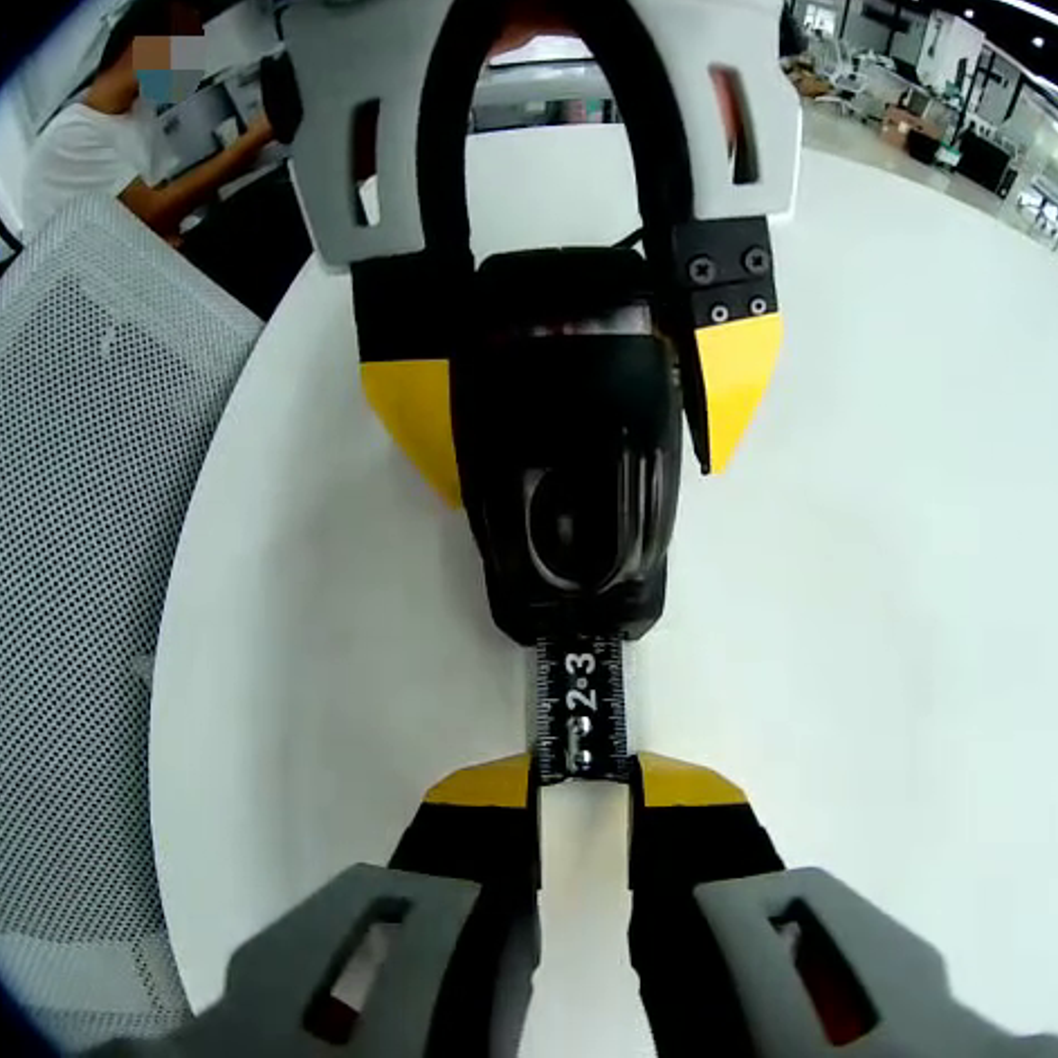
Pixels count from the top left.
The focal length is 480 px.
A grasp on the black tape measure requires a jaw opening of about 22 millimeters.
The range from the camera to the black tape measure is 112 millimeters.
